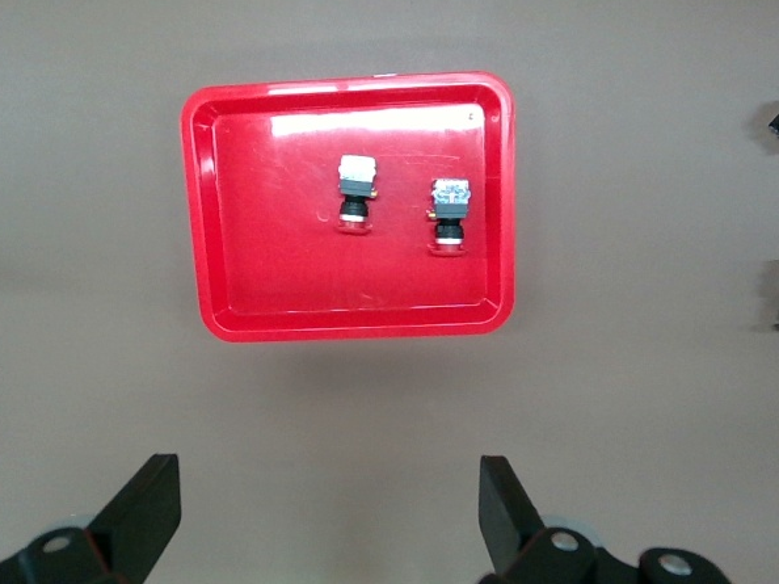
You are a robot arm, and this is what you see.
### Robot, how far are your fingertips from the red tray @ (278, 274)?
41.3 cm away.

